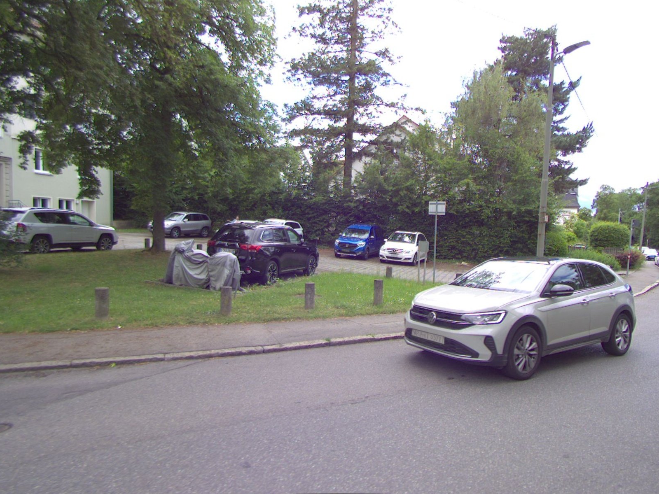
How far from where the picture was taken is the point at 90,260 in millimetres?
13028

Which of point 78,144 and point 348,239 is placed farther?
point 348,239

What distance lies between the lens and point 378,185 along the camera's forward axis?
933 inches

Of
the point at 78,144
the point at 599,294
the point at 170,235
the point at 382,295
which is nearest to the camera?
the point at 599,294

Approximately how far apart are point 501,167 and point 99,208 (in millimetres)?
26942

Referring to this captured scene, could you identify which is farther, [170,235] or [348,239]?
[170,235]

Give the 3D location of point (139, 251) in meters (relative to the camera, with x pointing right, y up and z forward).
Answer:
(-7.05, -0.17, 15.31)

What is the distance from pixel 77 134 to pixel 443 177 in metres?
16.6

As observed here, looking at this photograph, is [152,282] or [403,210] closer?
[152,282]

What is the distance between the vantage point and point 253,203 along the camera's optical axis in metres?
28.7

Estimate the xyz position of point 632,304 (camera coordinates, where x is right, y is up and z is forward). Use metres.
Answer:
(4.94, -0.90, 6.43)

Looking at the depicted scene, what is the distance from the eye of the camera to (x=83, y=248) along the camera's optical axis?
56.1ft

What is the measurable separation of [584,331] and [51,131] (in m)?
16.4

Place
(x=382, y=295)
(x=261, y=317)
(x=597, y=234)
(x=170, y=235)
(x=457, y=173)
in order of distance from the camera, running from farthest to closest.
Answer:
(x=597, y=234)
(x=170, y=235)
(x=457, y=173)
(x=382, y=295)
(x=261, y=317)

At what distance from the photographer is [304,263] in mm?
13843

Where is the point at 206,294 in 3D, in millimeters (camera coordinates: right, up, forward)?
(-2729, -1027, 9131)

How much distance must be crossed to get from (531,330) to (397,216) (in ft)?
62.7

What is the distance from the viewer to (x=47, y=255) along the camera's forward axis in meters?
13.3

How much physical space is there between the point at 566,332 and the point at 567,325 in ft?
0.40

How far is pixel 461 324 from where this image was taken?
5424mm

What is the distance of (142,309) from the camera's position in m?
7.32

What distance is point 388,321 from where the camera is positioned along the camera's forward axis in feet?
25.9

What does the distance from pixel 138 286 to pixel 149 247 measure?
6.44 metres
